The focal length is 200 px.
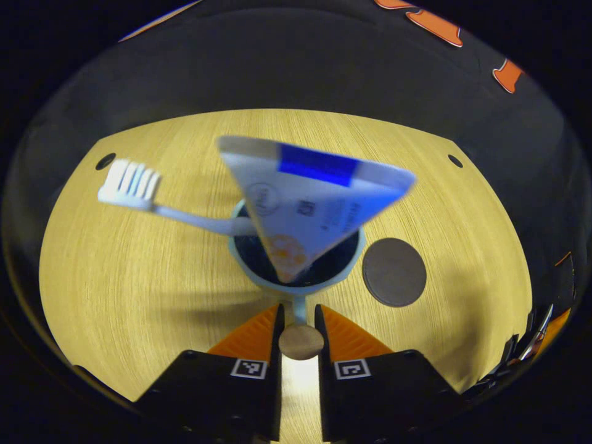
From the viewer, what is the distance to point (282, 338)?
0.095 meters

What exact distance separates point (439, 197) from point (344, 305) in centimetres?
27.5

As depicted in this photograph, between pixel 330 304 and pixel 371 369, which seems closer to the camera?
pixel 371 369

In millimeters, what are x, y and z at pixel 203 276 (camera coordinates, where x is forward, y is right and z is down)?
(178, -95, 63)

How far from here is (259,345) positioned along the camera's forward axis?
0.086m

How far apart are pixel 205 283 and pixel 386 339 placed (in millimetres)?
204

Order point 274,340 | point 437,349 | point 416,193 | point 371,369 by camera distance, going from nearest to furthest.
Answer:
point 371,369
point 274,340
point 437,349
point 416,193

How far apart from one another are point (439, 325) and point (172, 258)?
0.338 metres

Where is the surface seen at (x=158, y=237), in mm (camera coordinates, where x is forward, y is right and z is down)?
(194, -164, 20)

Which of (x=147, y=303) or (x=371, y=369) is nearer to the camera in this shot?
(x=371, y=369)

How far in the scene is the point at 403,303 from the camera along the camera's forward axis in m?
0.187

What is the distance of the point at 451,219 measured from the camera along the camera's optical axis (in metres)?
0.260

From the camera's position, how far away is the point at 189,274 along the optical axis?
0.580ft

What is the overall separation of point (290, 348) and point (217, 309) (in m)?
0.107

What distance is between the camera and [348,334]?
0.097 meters

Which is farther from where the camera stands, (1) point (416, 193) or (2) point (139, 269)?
(1) point (416, 193)

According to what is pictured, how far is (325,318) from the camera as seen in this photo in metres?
0.119

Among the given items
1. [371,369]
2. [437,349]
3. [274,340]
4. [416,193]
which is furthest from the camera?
[416,193]

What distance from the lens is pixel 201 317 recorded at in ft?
0.518

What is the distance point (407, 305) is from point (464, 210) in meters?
0.254

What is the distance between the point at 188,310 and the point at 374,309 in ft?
0.636

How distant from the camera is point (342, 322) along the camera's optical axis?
0.112 meters

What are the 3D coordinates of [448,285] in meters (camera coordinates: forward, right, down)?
(0.201, 0.214, 0.099)
